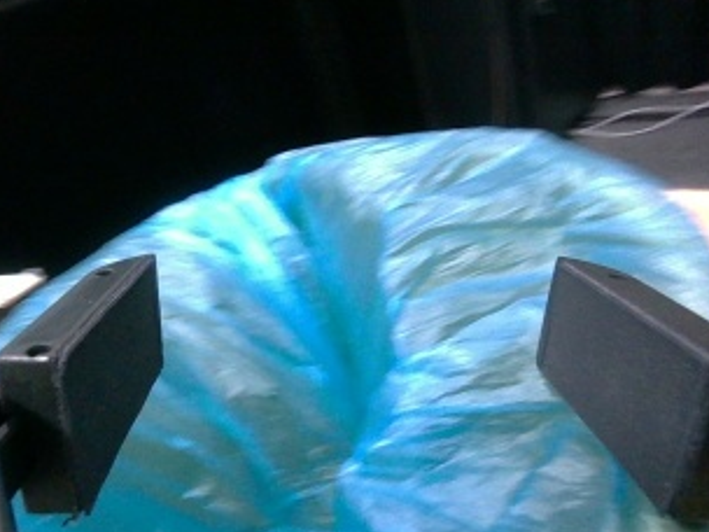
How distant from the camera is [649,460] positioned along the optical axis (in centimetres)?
7.9

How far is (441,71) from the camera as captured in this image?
1561mm

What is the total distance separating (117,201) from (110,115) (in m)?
0.205

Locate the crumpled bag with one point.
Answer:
(367, 334)

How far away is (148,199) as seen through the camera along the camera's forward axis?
4.090ft

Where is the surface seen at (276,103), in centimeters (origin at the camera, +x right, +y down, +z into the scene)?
(-23.6, -48.3, 149.1)

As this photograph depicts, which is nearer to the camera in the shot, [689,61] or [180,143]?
[180,143]

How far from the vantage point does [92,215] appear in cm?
114.5

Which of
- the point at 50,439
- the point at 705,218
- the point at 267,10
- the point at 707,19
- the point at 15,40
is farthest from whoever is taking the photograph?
the point at 707,19

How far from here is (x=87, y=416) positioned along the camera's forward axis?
6.8cm

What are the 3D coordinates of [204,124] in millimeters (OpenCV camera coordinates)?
(-405, -378, 1318)

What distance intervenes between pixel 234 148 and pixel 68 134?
45.7cm

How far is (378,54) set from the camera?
63.04 inches

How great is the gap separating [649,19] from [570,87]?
384mm

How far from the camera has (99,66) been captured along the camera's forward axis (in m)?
1.079

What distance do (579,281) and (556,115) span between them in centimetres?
185.7

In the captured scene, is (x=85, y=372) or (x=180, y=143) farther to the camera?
(x=180, y=143)

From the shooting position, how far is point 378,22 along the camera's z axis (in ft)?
5.040
